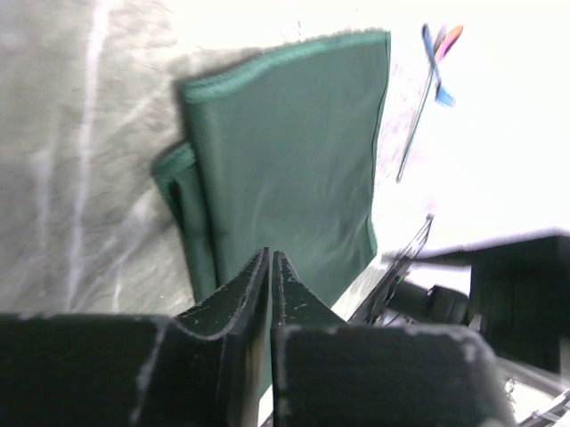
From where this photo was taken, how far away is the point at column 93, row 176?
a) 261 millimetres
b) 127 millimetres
b
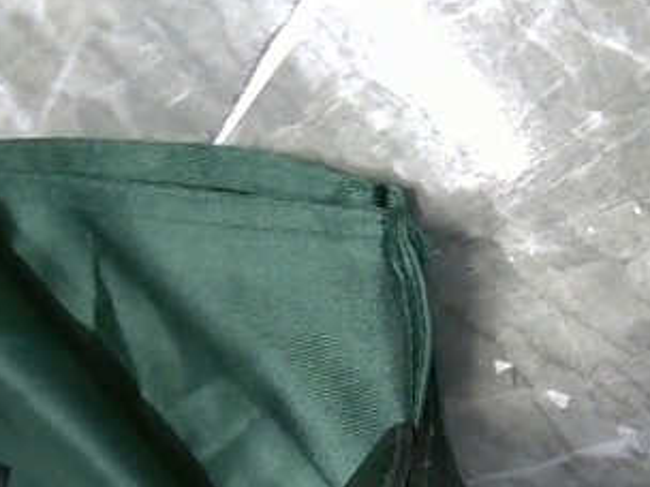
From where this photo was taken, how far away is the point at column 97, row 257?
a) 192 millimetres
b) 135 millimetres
a
